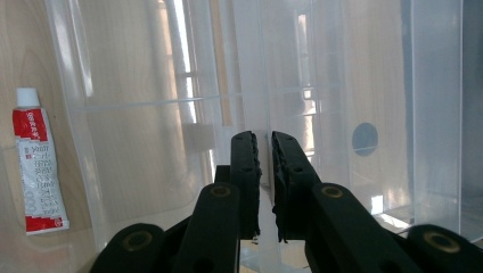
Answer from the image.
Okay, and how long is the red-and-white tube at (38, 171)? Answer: 11.5 cm.
